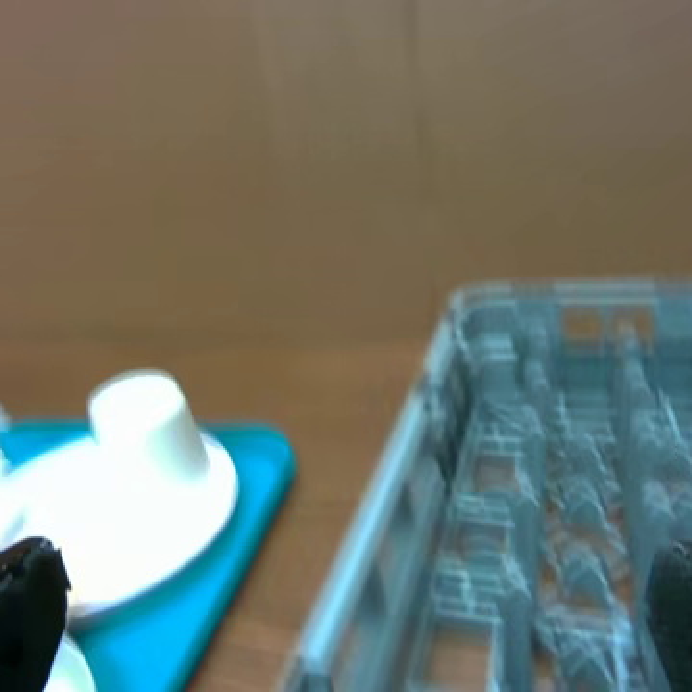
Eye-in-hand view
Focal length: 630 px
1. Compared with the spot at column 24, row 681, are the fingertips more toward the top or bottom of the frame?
Top
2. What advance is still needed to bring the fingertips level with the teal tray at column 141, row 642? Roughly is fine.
Around 6 in
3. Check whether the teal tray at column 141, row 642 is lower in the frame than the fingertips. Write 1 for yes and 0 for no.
1
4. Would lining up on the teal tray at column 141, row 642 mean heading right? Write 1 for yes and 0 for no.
0
